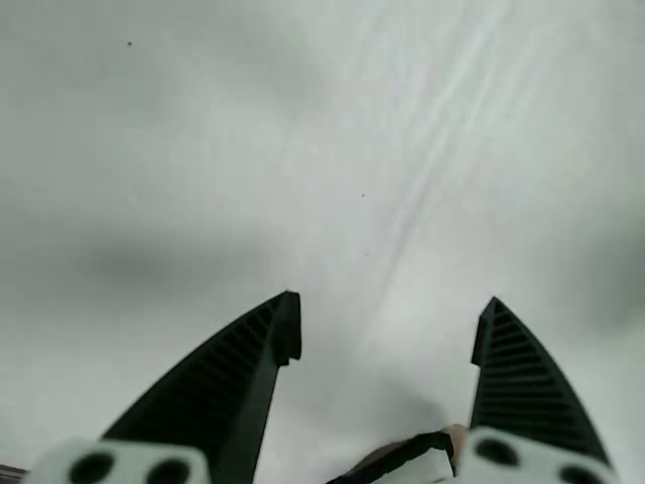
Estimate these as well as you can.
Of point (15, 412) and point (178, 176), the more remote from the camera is point (15, 412).
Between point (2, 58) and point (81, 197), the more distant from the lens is point (81, 197).
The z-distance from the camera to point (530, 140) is 17.1 cm.
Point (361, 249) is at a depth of 19.0 cm.
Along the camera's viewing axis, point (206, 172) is 17.2 cm out.
